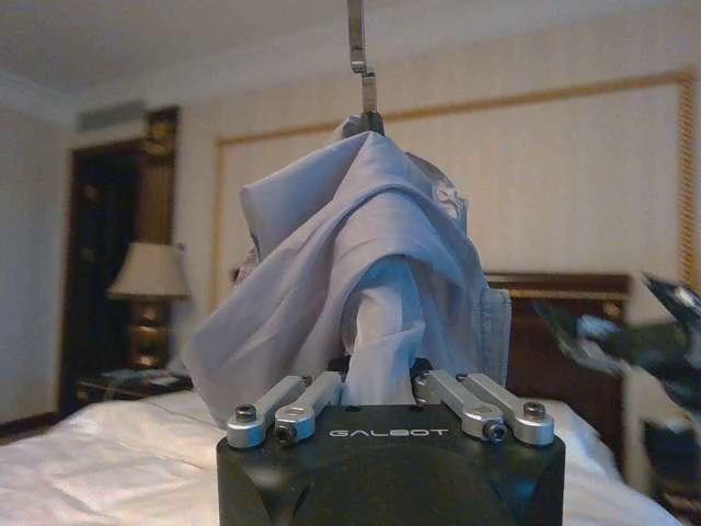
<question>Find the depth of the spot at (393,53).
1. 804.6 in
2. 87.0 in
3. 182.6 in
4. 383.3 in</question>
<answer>2</answer>
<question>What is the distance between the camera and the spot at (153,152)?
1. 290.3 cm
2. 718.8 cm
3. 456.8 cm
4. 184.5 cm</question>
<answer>1</answer>
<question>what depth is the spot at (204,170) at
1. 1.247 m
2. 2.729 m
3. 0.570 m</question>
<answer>2</answer>
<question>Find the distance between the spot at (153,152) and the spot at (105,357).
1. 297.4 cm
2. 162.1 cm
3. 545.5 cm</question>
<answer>2</answer>
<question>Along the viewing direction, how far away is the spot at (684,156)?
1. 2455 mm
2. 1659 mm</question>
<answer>2</answer>
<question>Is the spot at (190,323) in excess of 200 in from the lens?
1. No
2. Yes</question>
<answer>1</answer>
